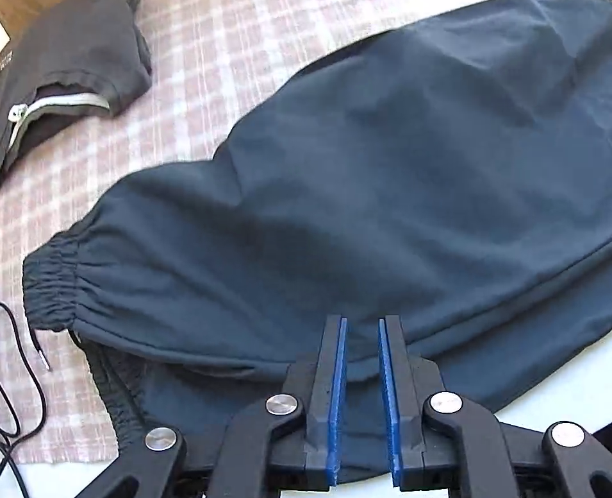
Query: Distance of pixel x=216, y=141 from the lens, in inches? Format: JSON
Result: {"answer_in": 12.1}
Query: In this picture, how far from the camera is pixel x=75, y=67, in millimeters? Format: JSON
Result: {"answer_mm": 319}
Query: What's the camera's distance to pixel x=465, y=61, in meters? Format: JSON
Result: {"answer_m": 0.255}
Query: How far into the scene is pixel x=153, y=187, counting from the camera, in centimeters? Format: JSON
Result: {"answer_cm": 25.0}
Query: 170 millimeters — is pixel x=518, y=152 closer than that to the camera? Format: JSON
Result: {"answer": false}
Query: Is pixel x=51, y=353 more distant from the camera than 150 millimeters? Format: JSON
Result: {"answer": true}
